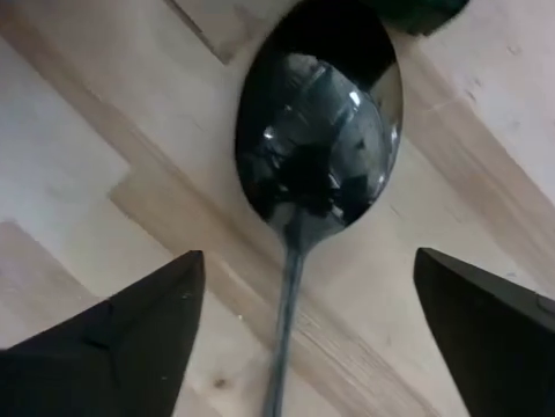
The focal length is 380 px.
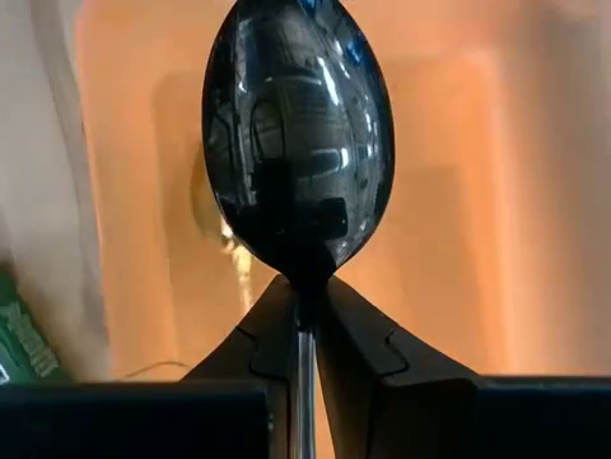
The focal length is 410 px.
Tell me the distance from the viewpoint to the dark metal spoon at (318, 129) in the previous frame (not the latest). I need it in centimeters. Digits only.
10.0
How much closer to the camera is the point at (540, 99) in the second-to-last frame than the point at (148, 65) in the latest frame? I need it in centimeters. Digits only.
8.3
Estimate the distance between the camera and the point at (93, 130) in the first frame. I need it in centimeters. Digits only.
12.2
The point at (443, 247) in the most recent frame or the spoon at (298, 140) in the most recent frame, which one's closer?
spoon at (298, 140) in the most recent frame
